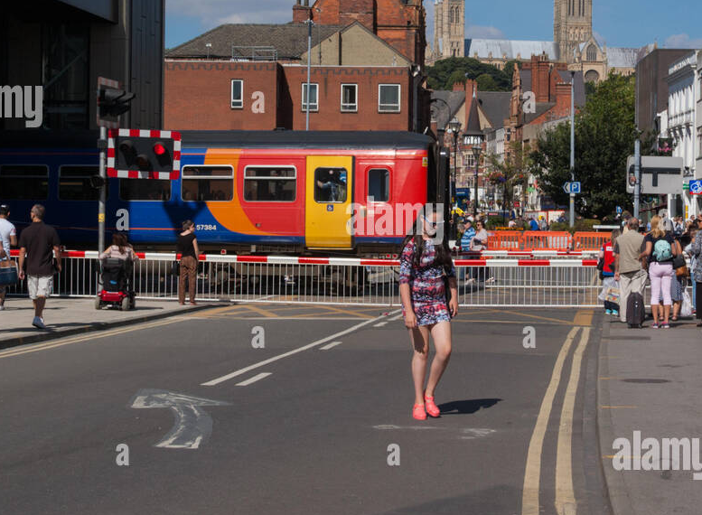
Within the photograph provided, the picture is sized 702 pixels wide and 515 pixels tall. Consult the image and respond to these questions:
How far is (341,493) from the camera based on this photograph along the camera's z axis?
24.7 ft

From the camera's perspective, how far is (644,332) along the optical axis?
18739 millimetres

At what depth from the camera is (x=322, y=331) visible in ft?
62.0

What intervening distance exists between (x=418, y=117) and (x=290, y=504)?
71626mm

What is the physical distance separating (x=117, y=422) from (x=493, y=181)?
2443 inches

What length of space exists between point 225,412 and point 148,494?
3.29 meters

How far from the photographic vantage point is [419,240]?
1038cm

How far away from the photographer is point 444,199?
2967 cm

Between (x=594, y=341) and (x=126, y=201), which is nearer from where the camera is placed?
(x=594, y=341)

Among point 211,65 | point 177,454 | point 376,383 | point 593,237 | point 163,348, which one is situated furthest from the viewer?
point 211,65

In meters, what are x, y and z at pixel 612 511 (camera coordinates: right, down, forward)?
(1.55, 1.51, 6.97)

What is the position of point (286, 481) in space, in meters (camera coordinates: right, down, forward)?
(-0.43, 1.49, 7.87)

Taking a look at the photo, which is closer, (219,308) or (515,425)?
(515,425)

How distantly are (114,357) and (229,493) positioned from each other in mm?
7776

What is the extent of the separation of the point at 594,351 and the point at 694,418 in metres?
6.30

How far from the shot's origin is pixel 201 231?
27.6m

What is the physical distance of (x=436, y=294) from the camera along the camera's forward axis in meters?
10.4

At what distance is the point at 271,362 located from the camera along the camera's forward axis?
14.5m

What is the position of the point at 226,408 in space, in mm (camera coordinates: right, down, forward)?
(-1145, 1392, 10903)

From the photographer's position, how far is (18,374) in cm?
1315

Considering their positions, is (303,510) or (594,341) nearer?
(303,510)

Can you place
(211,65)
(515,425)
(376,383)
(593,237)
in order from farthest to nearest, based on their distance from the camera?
(211,65)
(593,237)
(376,383)
(515,425)

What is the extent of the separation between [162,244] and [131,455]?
1948 centimetres
